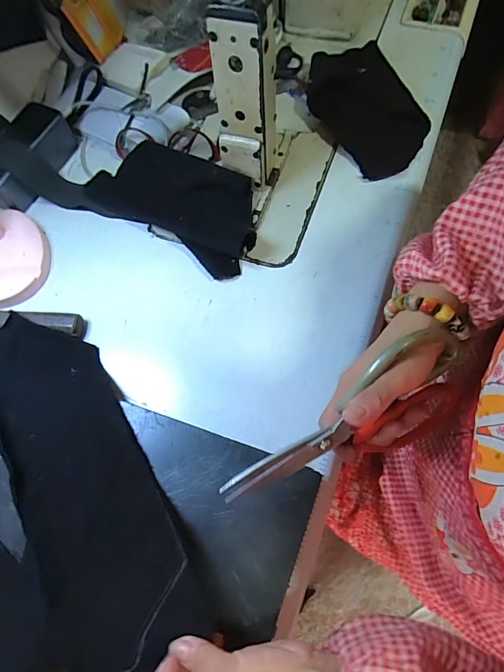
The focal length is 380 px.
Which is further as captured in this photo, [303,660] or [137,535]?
[137,535]

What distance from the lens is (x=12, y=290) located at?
427 millimetres

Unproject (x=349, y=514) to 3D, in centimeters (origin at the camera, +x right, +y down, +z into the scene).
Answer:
(11.1, 20.7, 41.8)

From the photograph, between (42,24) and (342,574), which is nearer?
(42,24)

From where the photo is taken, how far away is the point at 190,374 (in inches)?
15.17

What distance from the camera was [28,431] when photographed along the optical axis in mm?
334

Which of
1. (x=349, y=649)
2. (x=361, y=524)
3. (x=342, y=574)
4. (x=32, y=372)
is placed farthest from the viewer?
(x=342, y=574)

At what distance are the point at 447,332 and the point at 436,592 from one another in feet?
0.901

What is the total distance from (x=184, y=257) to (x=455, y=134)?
4.606 ft

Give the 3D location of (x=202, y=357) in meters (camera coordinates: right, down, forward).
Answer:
(-0.051, 0.026, 0.391)

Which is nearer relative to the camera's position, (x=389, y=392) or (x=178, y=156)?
(x=389, y=392)

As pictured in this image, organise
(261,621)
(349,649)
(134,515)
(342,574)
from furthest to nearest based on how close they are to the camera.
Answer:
(342,574) > (134,515) > (261,621) > (349,649)

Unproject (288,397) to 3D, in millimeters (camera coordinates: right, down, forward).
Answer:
(35, 64, 375)

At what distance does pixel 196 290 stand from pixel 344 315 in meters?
0.163

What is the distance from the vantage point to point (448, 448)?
31.7cm

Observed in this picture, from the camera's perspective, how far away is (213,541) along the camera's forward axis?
297mm

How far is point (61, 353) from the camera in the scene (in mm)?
383

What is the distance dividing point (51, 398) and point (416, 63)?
622mm

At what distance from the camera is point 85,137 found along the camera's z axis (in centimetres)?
53.1

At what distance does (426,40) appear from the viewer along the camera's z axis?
57.7 cm

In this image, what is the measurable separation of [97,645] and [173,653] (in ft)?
0.211

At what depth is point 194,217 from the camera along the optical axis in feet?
1.403

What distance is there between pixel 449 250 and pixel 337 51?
0.456 meters
